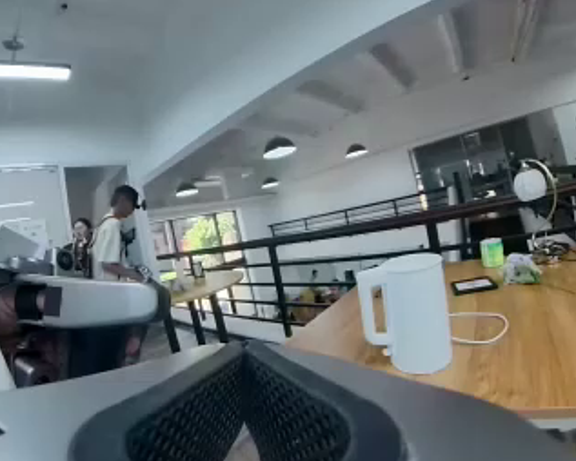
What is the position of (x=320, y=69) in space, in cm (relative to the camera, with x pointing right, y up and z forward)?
(27.2, 117.6, 184.4)

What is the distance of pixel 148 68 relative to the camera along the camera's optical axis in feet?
10.115

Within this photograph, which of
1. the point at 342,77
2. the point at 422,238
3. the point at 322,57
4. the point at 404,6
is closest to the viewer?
the point at 404,6

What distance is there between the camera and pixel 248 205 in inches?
275.80

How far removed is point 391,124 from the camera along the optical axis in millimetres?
6201

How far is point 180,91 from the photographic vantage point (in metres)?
2.718

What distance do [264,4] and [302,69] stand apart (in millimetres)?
809

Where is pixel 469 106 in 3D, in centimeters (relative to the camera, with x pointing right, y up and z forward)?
(405.3, 259.2, 523.9)

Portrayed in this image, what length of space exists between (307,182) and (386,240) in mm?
2631

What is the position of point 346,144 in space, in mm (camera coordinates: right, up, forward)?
(1524, 2178, 6833)

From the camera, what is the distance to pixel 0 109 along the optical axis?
6.398 ft

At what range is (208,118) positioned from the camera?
248.5cm

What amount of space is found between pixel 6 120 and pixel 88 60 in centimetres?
126.8

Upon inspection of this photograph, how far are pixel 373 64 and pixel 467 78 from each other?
2.496m

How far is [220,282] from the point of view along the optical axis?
2244mm

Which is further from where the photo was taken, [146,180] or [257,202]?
[257,202]

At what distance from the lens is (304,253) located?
700.4 centimetres

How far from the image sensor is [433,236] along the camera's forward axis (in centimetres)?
156.6

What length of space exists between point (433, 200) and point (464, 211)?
5365 mm

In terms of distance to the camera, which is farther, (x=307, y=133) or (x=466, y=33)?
(x=307, y=133)

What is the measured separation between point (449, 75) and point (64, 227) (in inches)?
307.23

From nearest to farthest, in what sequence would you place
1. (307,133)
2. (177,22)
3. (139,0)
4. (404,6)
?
(404,6) < (139,0) < (177,22) < (307,133)

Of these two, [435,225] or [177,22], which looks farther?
[177,22]
